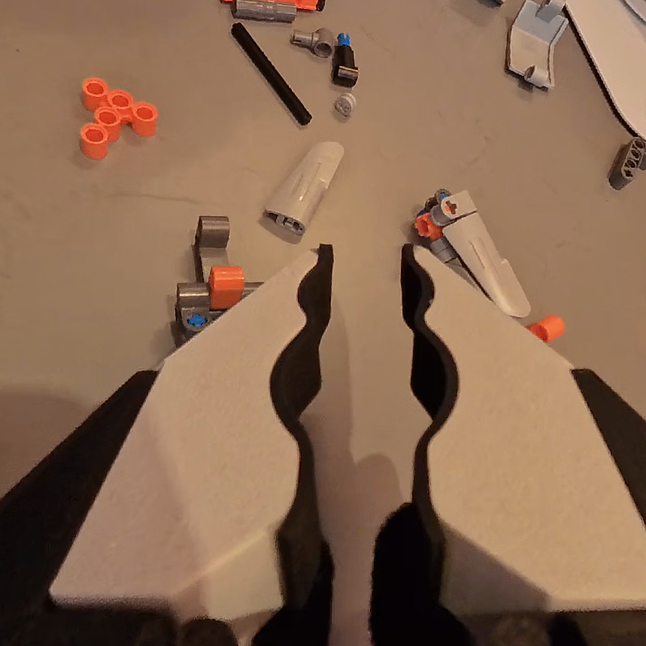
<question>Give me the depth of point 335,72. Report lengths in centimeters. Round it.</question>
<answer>23 centimeters</answer>
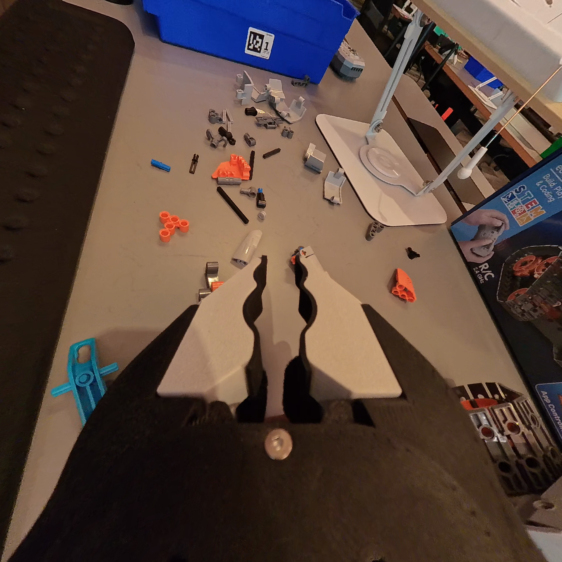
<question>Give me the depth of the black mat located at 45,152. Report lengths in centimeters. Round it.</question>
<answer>16 centimeters</answer>
